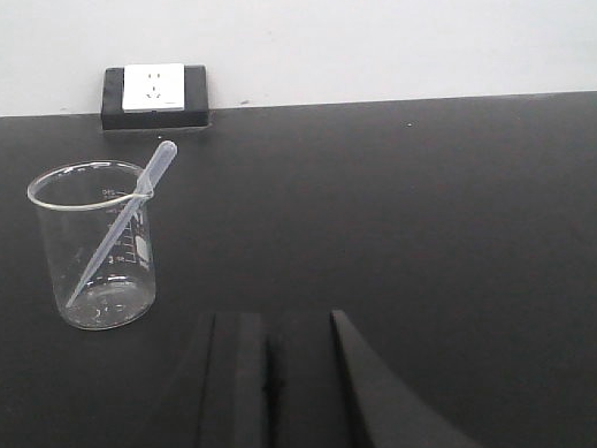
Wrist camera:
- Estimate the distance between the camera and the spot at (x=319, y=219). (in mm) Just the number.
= 538
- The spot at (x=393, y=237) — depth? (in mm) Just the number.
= 505
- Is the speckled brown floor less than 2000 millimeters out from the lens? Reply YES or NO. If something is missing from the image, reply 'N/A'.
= N/A
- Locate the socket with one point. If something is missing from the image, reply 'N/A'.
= (x=153, y=92)
